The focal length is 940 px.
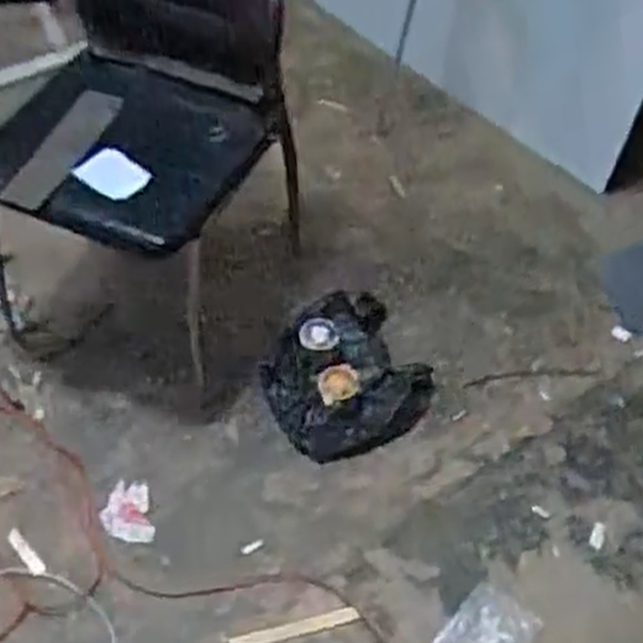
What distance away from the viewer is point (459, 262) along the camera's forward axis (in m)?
2.144

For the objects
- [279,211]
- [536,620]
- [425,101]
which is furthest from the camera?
[425,101]

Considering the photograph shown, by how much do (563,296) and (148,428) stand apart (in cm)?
91.5

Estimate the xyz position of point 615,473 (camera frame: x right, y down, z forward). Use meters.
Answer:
(0.528, 0.273, 1.669)

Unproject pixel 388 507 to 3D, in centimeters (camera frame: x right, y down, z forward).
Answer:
(11.6, 32.3, 161.2)

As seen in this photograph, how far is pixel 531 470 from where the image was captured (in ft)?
5.507

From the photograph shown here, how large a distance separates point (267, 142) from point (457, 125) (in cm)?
70.4

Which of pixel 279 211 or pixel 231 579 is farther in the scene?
pixel 279 211

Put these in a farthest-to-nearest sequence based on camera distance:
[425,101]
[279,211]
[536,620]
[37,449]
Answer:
1. [425,101]
2. [279,211]
3. [37,449]
4. [536,620]

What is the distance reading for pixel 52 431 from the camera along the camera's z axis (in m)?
1.751

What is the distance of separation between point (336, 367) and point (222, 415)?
0.231m

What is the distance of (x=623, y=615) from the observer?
149.4 cm

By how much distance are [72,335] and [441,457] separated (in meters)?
0.754

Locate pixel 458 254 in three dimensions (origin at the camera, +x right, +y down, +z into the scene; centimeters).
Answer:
(31.2, -15.1, 214.8)

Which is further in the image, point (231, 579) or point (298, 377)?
point (298, 377)

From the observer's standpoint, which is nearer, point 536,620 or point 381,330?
point 536,620

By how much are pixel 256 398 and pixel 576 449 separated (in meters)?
0.601

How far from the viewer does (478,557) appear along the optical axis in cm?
155.7

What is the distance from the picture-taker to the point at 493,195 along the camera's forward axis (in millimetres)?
2219

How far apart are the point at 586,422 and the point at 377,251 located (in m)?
0.652

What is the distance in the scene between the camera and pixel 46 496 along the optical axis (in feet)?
5.467

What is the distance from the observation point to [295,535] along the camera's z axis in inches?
63.67

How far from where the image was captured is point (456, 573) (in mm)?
1560
